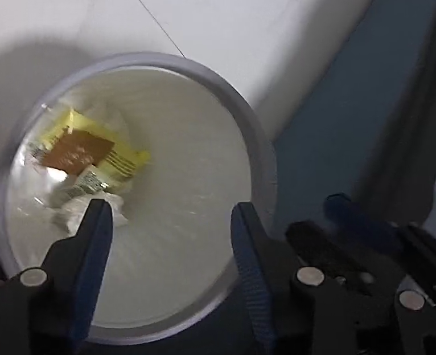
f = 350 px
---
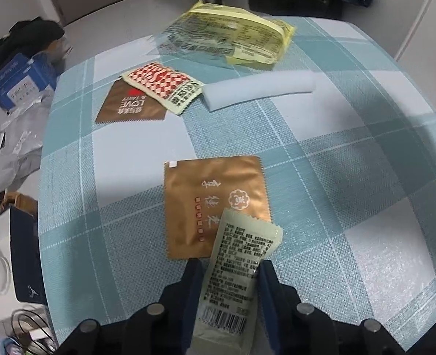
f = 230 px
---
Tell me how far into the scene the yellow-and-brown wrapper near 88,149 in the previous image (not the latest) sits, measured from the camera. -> I'd say 12.7 inches.
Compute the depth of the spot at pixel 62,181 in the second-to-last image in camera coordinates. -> It's roughly 12.7 inches from the lens.
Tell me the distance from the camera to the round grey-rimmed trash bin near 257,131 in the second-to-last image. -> It's about 10.4 inches away.
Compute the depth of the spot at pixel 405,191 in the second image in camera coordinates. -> 5.5 inches or so.
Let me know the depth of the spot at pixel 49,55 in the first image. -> Depth: 13.9 inches.
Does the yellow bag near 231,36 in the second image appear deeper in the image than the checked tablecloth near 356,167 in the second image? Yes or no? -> yes
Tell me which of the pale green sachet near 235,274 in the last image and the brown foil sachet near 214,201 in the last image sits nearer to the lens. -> Pretty sure it's the pale green sachet.
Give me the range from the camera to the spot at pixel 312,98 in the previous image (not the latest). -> The camera is 21.5 inches from the spot at pixel 312,98 in the previous image (not the latest).
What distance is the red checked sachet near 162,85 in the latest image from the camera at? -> Close to 7.1 inches.
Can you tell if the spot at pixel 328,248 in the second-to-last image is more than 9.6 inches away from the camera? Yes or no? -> no
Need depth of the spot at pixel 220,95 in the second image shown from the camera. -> The spot at pixel 220,95 in the second image shown sits about 6.7 inches away.
